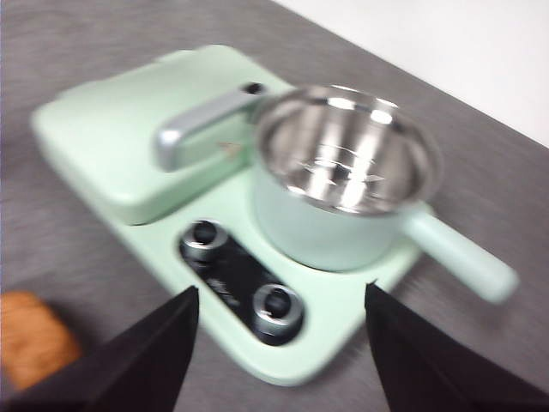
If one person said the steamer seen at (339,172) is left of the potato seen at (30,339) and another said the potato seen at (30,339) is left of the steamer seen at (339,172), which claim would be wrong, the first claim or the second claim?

the first claim

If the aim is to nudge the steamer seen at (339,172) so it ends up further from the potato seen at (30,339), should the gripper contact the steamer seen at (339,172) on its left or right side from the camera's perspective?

left

